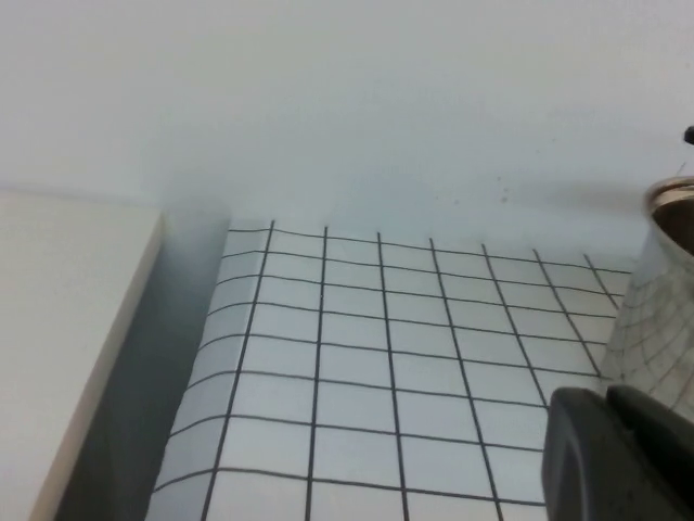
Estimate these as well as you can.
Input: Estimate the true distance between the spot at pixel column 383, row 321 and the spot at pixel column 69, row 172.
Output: Measured in 3D, the distance from the spot at pixel column 383, row 321 to the spot at pixel column 69, row 172 is 13.5 in.
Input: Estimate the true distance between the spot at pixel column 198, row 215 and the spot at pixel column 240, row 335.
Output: Measured in 3D, the distance from the spot at pixel column 198, row 215 to the spot at pixel column 240, row 335 is 8.5 in.
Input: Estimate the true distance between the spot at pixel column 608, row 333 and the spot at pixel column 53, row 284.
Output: Measured in 3D, the distance from the spot at pixel column 608, row 333 to the spot at pixel column 53, row 284 is 17.2 in.
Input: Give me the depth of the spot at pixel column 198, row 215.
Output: In this image, the depth of the spot at pixel column 198, row 215 is roughly 25.4 in.
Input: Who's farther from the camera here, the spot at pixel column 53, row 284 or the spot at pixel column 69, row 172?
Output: Comparing the spot at pixel column 69, row 172 and the spot at pixel column 53, row 284, the more distant object is the spot at pixel column 69, row 172.
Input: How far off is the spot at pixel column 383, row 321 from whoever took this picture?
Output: The spot at pixel column 383, row 321 appears at a camera distance of 19.8 in.
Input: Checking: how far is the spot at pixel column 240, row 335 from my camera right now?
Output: The depth of the spot at pixel column 240, row 335 is 18.4 in.
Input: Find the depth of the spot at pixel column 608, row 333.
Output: In camera coordinates, the spot at pixel column 608, row 333 has a depth of 20.6 in.
